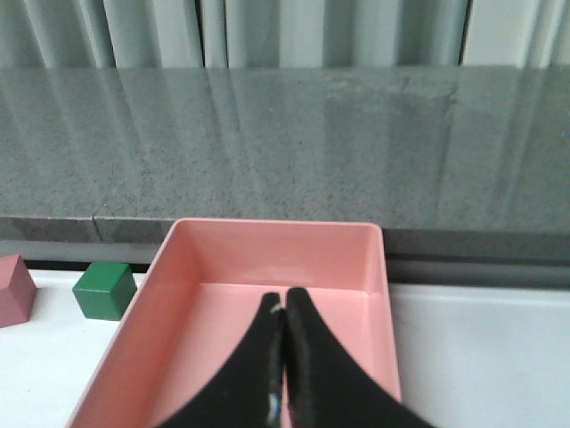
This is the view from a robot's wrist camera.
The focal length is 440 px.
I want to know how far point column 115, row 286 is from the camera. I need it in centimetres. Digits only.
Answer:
50.5
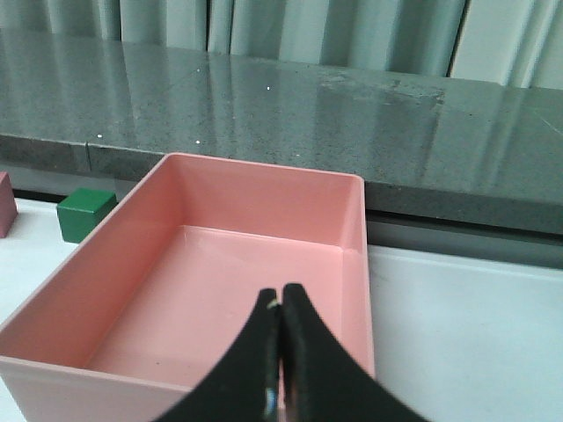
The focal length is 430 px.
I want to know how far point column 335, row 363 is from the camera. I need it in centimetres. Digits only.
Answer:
7.6
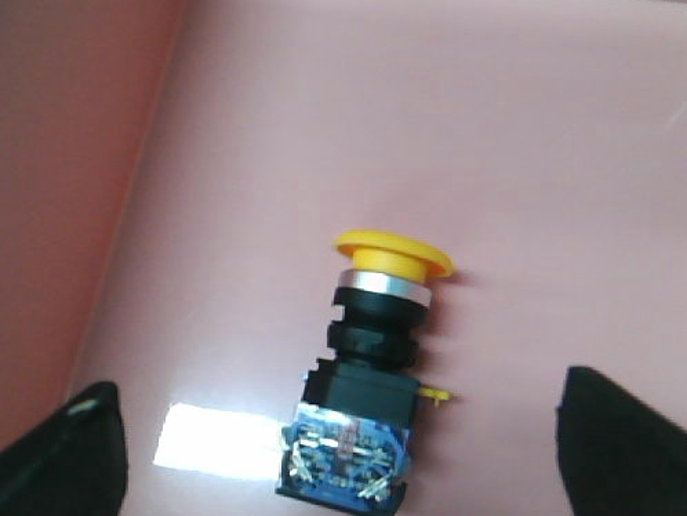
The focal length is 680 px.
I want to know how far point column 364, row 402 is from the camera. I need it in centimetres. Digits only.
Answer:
18.8
